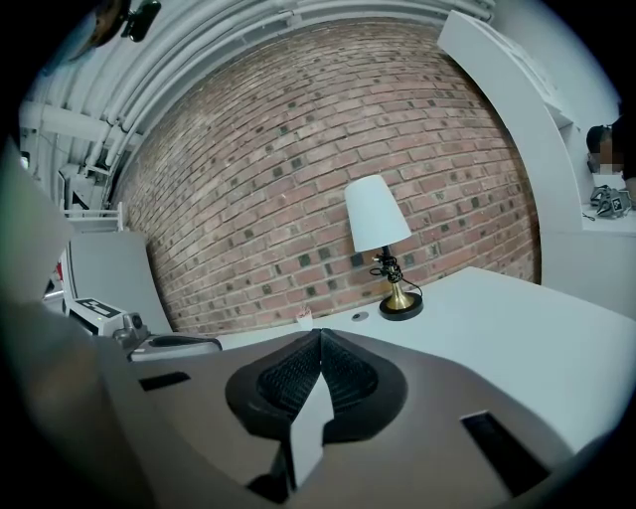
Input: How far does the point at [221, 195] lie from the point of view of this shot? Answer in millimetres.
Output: 568 millimeters
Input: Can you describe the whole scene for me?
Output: This is a wide, fisheye view of an indoor space with a curved-looking wall and a white surface holding a lamp with a white shade. White pipes run along the ceiling, and a person is partly visible at the right edge near some white shelving. A dark gripper is in the foreground at the bottom.
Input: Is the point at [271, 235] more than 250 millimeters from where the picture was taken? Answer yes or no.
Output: Yes
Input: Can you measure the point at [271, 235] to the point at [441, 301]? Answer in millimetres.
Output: 609 millimeters
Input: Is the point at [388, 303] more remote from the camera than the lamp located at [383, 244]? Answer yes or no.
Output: Yes
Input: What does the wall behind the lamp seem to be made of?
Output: It seems to be made of reddish bricks with mortar between them.
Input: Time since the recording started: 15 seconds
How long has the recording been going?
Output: 15 seconds
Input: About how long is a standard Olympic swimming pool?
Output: 50 metres
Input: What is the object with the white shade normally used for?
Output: It is a lamp, normally used to light up a room or desk.
